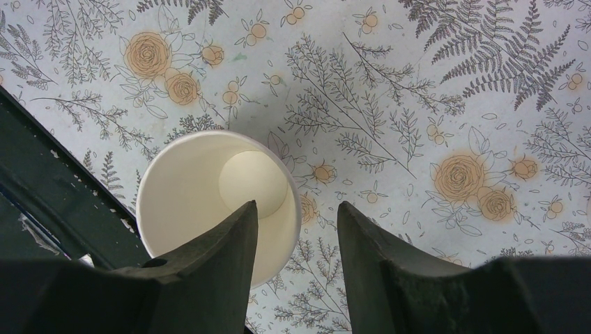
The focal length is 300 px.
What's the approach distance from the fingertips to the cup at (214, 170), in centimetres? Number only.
6.6
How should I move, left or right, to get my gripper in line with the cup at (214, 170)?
left
